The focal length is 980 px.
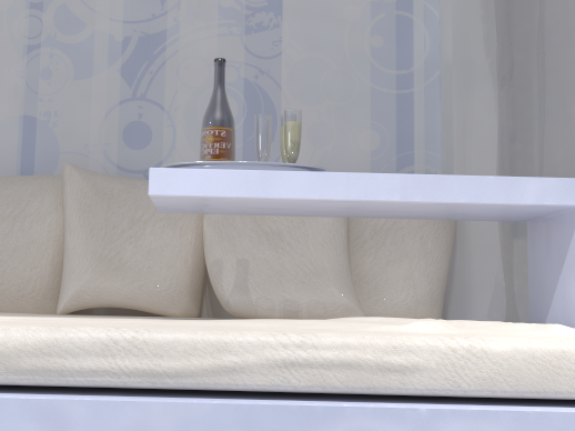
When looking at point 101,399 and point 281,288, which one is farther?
point 281,288

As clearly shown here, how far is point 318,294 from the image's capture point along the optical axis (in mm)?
3204

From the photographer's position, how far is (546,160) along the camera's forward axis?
2.88 m

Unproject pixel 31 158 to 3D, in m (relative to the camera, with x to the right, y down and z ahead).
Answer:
(-0.96, -0.21, 3.65)

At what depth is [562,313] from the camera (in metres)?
2.45

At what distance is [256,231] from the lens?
10.9 feet

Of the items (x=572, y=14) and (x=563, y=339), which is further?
(x=572, y=14)

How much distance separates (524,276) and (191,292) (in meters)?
1.07

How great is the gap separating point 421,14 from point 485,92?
443 millimetres

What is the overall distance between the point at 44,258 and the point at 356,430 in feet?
6.71

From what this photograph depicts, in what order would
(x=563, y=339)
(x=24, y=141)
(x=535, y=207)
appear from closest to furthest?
1. (x=563, y=339)
2. (x=535, y=207)
3. (x=24, y=141)

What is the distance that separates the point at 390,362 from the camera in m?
1.48

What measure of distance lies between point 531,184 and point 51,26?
212cm

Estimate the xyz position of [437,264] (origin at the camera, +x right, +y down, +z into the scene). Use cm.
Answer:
(51, 16, 339)

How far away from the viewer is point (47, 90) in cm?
368

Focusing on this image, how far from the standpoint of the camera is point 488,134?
358 centimetres

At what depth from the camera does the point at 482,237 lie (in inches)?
139

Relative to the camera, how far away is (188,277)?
3.32 metres

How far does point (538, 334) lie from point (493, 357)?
0.81 ft

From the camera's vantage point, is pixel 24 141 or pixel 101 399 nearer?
pixel 101 399

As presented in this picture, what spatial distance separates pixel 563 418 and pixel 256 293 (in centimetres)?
177

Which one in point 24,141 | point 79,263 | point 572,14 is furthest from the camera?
point 24,141

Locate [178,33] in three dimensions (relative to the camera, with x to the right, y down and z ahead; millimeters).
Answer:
(-420, -698, 3734)
